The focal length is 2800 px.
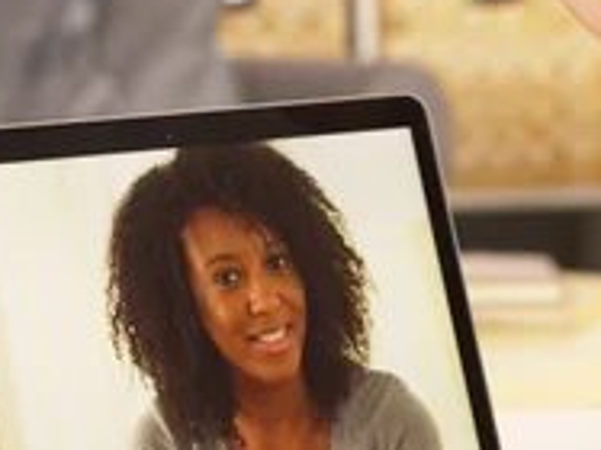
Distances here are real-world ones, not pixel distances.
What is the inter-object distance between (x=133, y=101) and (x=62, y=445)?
2.91m

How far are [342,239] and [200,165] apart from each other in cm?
7

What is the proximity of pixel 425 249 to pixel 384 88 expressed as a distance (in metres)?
2.67

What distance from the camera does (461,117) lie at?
488 centimetres

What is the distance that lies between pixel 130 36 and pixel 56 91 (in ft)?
0.60

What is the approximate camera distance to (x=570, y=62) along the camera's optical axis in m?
4.91

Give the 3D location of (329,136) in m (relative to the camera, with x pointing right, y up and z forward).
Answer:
(0.01, 0.04, 1.33)

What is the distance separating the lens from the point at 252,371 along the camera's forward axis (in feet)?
4.05

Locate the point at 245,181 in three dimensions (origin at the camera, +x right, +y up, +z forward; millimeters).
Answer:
(-25, 20, 1295)

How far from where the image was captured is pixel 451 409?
130 centimetres

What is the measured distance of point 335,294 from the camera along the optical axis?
1285mm

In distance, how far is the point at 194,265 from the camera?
126 cm

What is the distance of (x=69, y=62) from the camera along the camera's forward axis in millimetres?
4134

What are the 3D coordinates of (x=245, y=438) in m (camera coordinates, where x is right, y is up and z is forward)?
(-0.02, -0.09, 1.23)

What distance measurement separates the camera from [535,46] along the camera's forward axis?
16.0ft

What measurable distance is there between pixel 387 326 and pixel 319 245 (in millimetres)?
48

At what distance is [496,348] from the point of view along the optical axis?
9.53 feet

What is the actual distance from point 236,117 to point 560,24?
3.62 m
